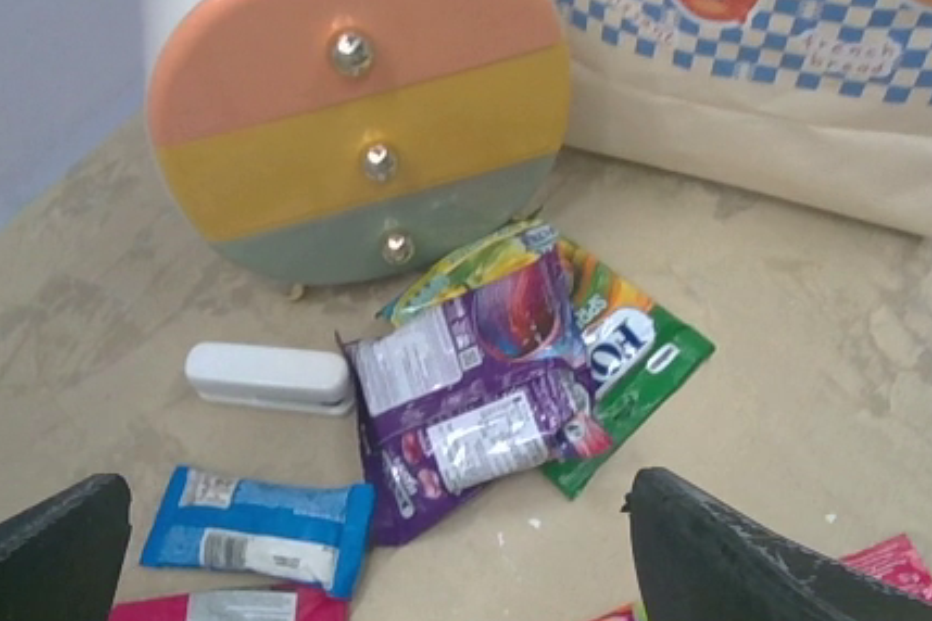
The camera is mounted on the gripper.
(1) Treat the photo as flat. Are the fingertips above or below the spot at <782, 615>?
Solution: above
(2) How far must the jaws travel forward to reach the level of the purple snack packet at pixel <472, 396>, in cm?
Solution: 22.5
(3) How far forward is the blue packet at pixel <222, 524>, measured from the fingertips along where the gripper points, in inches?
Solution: 6.8
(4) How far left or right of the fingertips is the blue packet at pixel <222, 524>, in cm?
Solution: 10.7 left
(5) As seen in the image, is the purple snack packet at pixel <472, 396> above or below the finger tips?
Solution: above
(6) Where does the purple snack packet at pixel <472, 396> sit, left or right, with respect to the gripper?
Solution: right
